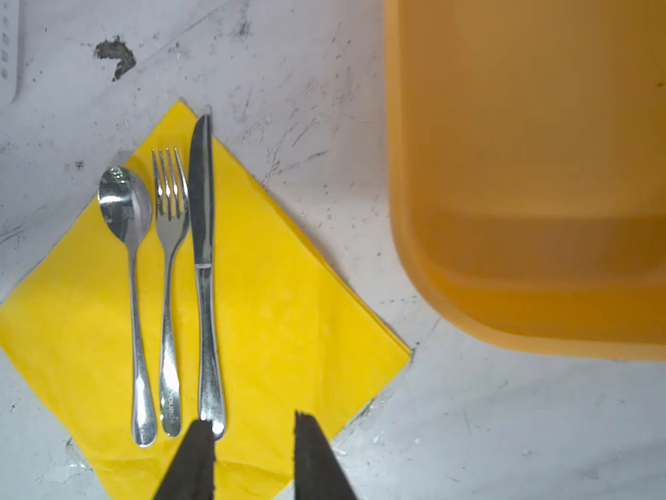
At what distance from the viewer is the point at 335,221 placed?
22.6 cm

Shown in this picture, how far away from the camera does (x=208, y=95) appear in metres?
0.222

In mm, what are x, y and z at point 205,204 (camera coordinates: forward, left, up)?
(222, 79, 26)

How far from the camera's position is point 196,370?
0.228 metres

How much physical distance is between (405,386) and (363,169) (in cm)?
11.5

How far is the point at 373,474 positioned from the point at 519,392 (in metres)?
0.088

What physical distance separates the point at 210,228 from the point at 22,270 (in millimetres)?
143

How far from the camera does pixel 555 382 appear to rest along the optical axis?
0.230 metres

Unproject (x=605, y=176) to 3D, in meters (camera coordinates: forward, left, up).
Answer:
(0.223, -0.131, 0.036)

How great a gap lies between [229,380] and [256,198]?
10.4cm

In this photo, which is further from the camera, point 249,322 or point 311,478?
point 249,322

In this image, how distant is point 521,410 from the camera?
9.10 inches

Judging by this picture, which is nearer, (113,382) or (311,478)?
(311,478)

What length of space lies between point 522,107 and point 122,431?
293 millimetres

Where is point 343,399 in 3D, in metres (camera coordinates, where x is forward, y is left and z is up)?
(0.229, -0.003, -0.078)

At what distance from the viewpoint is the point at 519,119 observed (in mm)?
222

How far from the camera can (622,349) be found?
0.163 metres

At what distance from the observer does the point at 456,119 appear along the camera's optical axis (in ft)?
0.727

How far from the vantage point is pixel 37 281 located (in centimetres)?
22.4

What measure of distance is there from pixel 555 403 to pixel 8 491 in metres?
0.345

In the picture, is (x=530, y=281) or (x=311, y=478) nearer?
(x=311, y=478)
